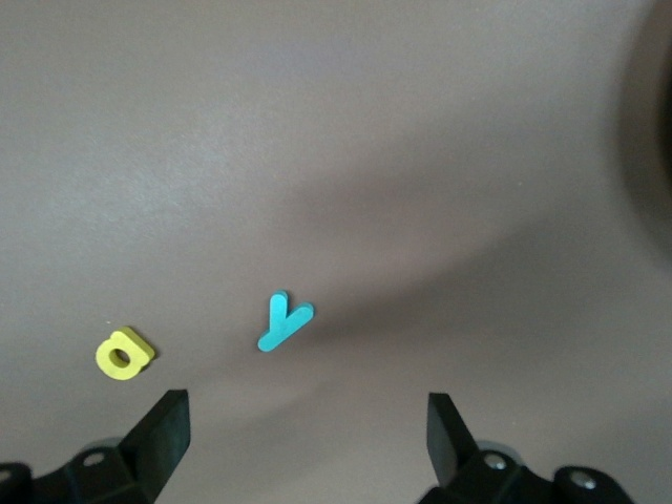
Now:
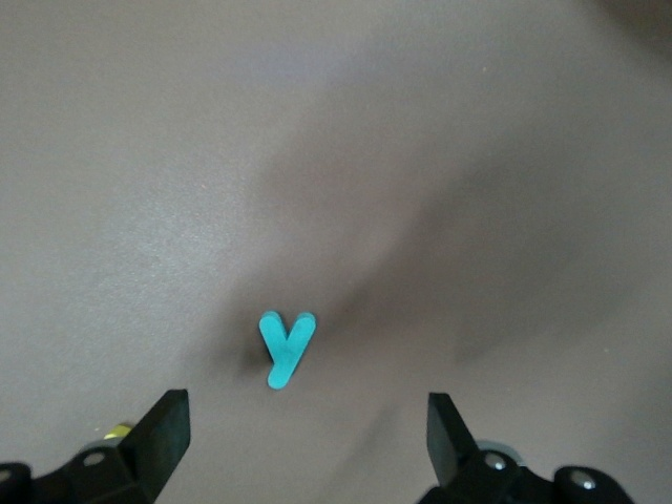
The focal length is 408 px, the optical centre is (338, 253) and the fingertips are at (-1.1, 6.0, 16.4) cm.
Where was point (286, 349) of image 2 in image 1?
[282, 324]
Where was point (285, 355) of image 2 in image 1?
[280, 328]
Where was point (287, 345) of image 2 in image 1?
[284, 322]
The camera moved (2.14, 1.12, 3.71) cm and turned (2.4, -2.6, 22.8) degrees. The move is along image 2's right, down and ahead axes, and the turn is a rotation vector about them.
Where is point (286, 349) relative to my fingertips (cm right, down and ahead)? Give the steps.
In image 1: (282, 324)
Lens distortion: small
Without the rotation = (282, 324) rotated by (-2.4, 2.6, -22.8) degrees = (335, 354)
Shift in x = 335 - 286 = 49 px
Pixels from centre = 335 - 338 = -3 px
Depth = (focal length × move right - pixels from centre × move ahead) / shift = (408 × 2.14 - (-3) × 3.71) / 49 = (873.12 - (-11.13)) / 49 = 884.25 / 49 = 18.0 cm
Right of the camera = (x - centre x) × depth / focal length = (286 - 338) × 18.0 / 408 = -2.3 cm
Down from the camera = (y - centre y) × depth / focal length = (349 - 253) × 18.0 / 408 = 4.2 cm
Offset = (right, down, depth) - fingertips = (-2.3, 4.2, 18.0) - (-1.1, 6.0, 16.4) = (-1.2, -1.8, 1.6) cm
Between the fingers? no
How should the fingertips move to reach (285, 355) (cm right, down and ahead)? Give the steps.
In image 1: (280, 328)
Lens distortion: small
Without the rotation = (280, 328) rotated by (-2.4, 2.6, -22.8) degrees = (335, 358)
Shift in x = 335 - 285 = 50 px
Pixels from centre = 335 - 338 = -3 px
Depth = (focal length × move right - pixels from centre × move ahead) / shift = (408 × 2.14 - (-3) × 3.71) / 50 = (873.12 - (-11.13)) / 50 = 884.25 / 50 = 17.7 cm
Right of the camera = (x - centre x) × depth / focal length = (285 - 338) × 17.7 / 408 = -2.3 cm
Down from the camera = (y - centre y) × depth / focal length = (355 - 253) × 17.7 / 408 = 4.4 cm
Offset = (right, down, depth) - fingertips = (-2.3, 4.4, 17.7) - (-1.1, 6.0, 16.4) = (-1.2, -1.6, 1.3) cm
Between the fingers? no
